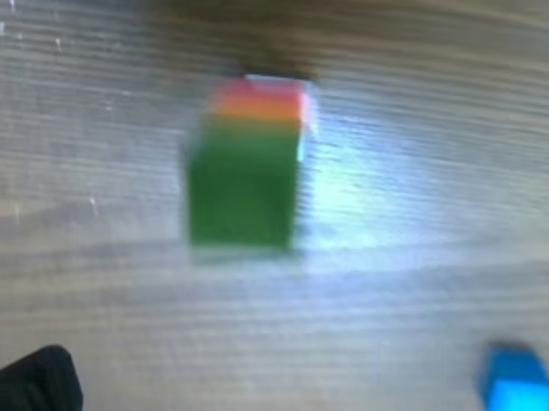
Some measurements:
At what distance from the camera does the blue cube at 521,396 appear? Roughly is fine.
Looks like 9 inches.
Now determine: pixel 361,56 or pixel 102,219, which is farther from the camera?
Pixel 102,219, by depth.
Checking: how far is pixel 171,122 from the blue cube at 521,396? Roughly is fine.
It comes to 7 inches.
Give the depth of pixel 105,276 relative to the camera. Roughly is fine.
That's 10 inches.
